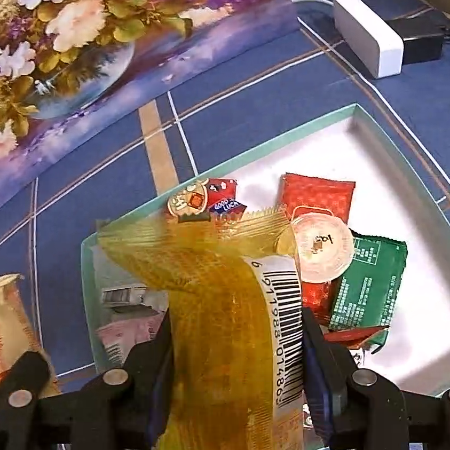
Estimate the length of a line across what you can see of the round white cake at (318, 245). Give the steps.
Physical size ≈ 4.7 cm
Endpoints: (296, 217), (341, 274)
Size in the image = √((341 - 296)² + (274 - 217)²) = 73 px
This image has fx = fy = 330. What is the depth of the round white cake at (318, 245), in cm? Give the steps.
Distance from the camera = focal length · physical size / size in the image = 330 · 4.7 / 73 = 21.2 cm
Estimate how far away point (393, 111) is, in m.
0.28
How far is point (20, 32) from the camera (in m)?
0.27
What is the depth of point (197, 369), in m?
0.09
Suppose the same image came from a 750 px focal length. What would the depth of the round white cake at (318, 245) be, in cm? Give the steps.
Distance from the camera = focal length · physical size / size in the image = 750 · 4.7 / 73 = 48.3 cm
